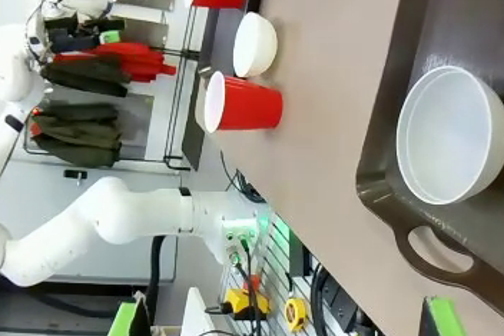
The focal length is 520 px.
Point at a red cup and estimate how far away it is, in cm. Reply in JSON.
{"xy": [236, 106], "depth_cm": 78.9}
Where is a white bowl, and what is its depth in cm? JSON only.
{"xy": [453, 122], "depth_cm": 44.4}
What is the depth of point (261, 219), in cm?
118.8
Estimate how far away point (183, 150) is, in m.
4.908
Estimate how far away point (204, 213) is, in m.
1.189
